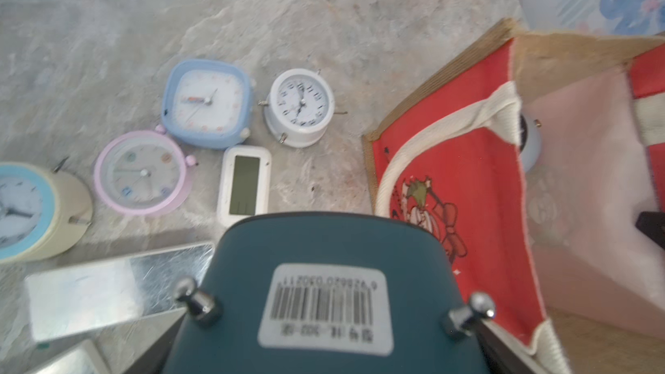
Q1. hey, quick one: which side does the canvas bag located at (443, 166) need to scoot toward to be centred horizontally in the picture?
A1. left

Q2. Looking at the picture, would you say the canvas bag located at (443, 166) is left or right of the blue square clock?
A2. right

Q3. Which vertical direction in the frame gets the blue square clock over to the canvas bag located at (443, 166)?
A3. down

